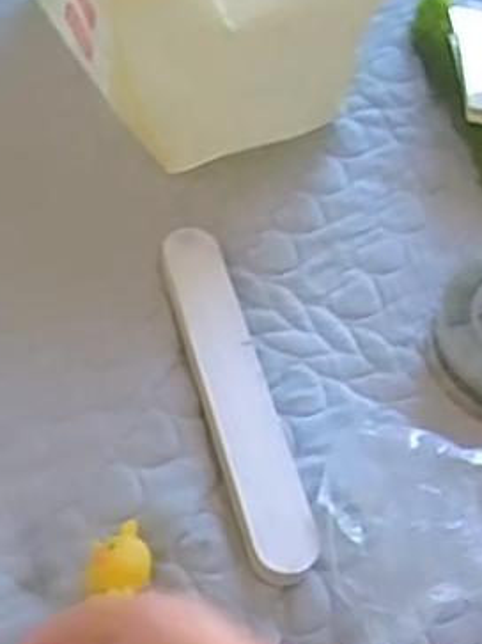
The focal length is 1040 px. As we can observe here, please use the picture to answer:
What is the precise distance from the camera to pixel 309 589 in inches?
24.02

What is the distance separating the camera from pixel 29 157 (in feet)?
2.519

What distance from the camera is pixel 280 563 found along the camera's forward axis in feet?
1.956

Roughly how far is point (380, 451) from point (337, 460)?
0.027 meters

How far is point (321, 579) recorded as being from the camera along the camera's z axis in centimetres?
60.8

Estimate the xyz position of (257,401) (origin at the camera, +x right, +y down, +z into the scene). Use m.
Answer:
(0.010, 0.050, 0.652)

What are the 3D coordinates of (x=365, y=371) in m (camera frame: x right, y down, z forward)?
(0.083, 0.033, 0.702)

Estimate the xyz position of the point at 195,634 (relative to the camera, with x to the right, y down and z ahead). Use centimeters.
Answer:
(-1.7, 11.8, 39.0)

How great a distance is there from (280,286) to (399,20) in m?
0.294

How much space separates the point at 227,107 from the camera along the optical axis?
699 mm

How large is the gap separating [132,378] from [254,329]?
9.0 cm

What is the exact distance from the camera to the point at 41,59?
82.2 cm

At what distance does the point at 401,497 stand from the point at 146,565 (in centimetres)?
15.8

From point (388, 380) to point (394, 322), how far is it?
4.8 cm

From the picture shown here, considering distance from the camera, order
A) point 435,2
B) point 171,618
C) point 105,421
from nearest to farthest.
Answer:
point 171,618 → point 105,421 → point 435,2

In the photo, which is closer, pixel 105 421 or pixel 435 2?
pixel 105 421

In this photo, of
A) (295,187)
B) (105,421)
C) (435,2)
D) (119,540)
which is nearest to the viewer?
(119,540)

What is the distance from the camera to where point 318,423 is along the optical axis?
0.674 m

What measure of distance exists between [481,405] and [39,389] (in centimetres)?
28.6

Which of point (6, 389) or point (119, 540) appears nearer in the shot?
point (119, 540)

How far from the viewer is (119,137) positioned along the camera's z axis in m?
0.781

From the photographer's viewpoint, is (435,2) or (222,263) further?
(435,2)

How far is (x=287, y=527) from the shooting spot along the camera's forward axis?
0.608 meters
